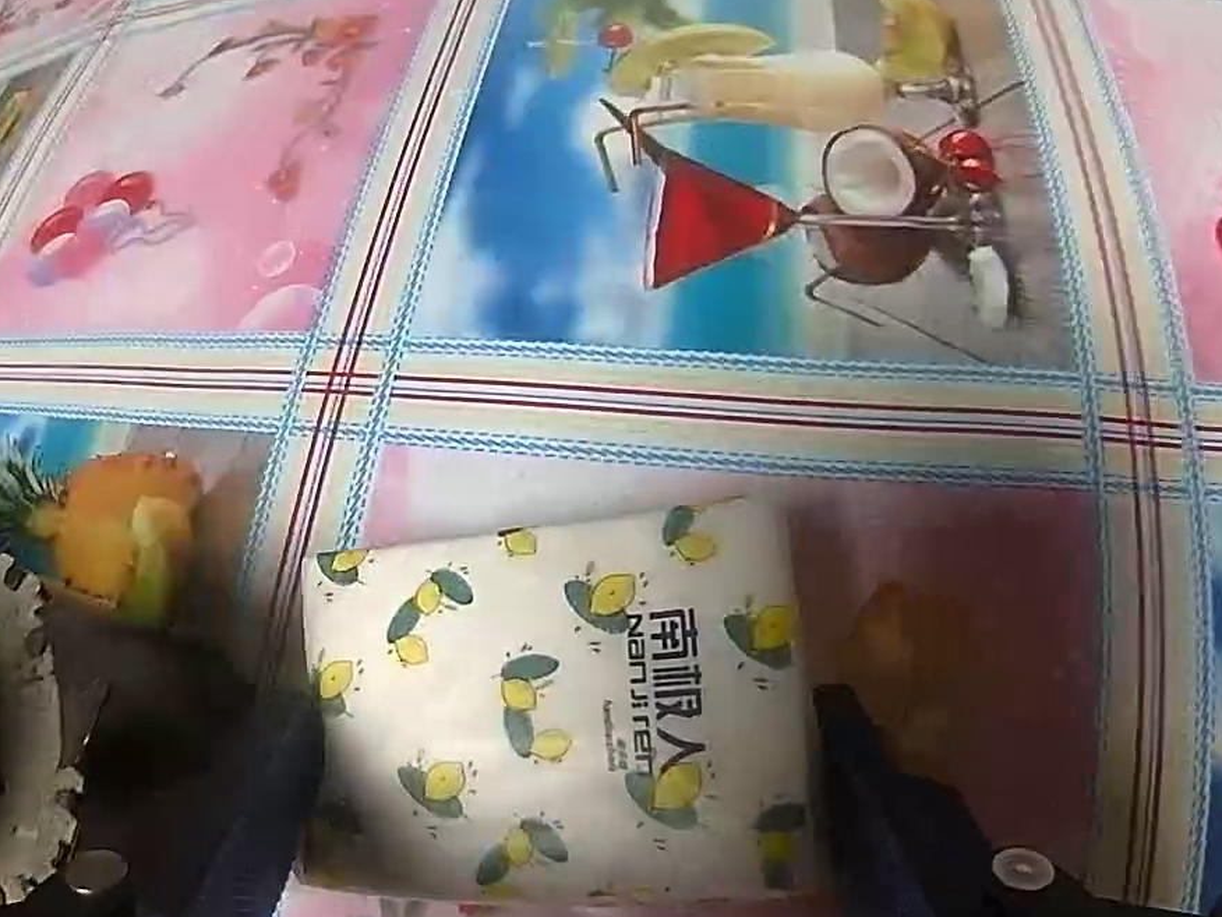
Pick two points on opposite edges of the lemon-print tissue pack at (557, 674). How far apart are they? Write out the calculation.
Physical size ≈ 4.8 cm
Edge pixels: (540, 527), (585, 897)
Apparent size = √((585 − 540)² + (897 − 527)²) = 373 px
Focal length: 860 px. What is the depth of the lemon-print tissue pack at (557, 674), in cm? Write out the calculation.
Depth = focal length × physical size / apparent size = 860 × 4.8 / 373 = 11.1 cm
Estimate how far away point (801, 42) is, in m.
0.167
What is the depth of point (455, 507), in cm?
14.1
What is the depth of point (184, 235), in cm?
18.2
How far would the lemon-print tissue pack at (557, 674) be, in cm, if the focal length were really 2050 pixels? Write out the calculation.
Depth = focal length × physical size / apparent size = 2050 × 4.8 / 373 = 26.4 cm
